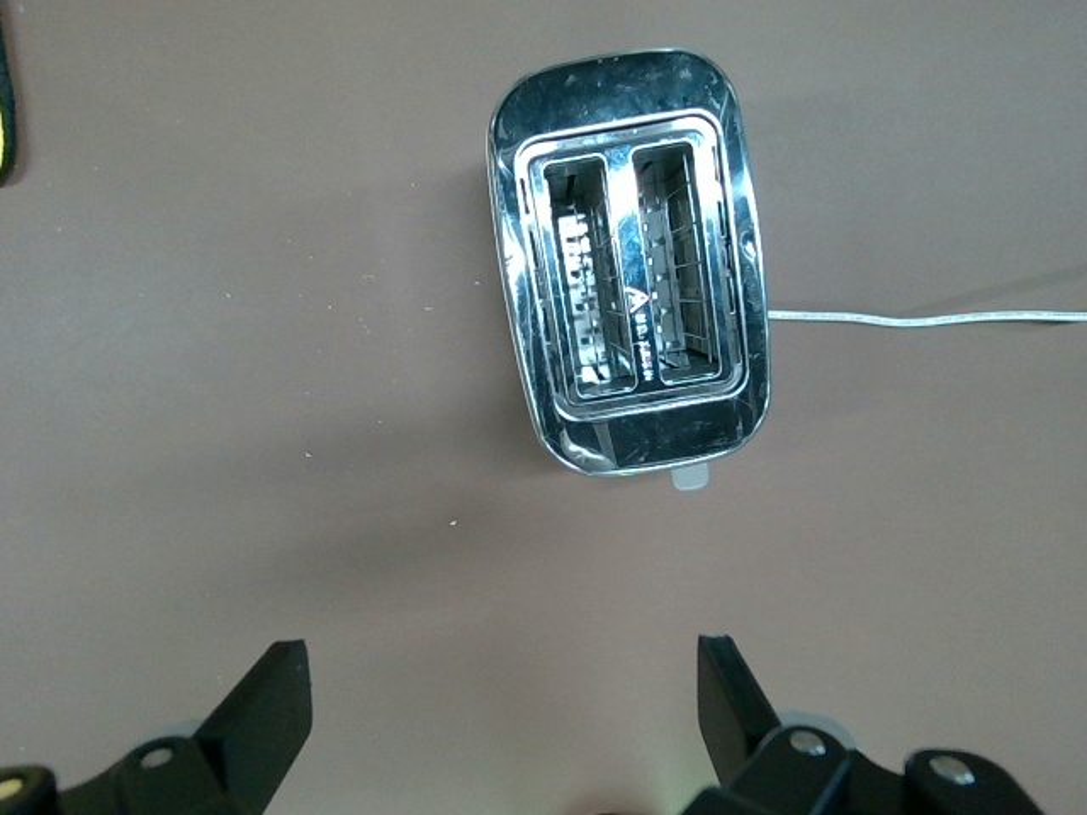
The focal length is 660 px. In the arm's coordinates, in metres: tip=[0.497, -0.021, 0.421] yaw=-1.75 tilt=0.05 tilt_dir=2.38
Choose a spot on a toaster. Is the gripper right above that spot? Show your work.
Toaster: at (632, 257)
Going straight down, the gripper lands at: (537, 442)
Gap right in the image: about 0.058 m
Gap up in the image: about 0.112 m
Image right, in the arm's axes = (cos(yaw), sin(yaw)) = (cos(-1.75), sin(-1.75)) = (-0.178, -0.984)
Image up, in the arm's axes = (-sin(yaw), cos(yaw)) = (0.984, -0.178)
Move = gap right * image right + gap up * image up = 0.058 * (-0.178, -0.984) + 0.112 * (0.984, -0.178) = (0.100, -0.077) m
Goal = tip + move = (0.497, -0.021) + (0.100, -0.077) = (0.597, -0.098) m
Length of the move = sqrt(0.100^2 + (-0.077)^2) = 0.126 m
Lined up (within 0.02 m)? 0.126 >= 0.02, so no
